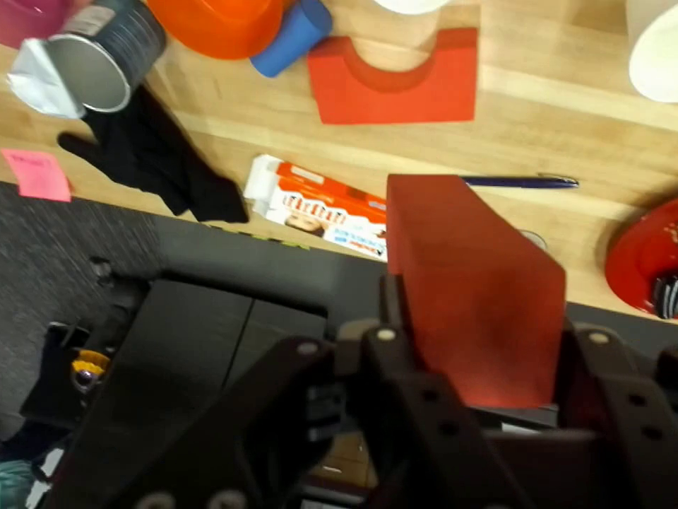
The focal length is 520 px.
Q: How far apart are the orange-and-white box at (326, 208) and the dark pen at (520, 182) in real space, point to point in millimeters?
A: roughly 228 mm
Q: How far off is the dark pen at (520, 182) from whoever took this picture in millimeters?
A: roughly 567 mm
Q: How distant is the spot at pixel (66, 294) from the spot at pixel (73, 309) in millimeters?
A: roughly 205 mm
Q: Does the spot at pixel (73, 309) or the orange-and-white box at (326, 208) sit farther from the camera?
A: the spot at pixel (73, 309)
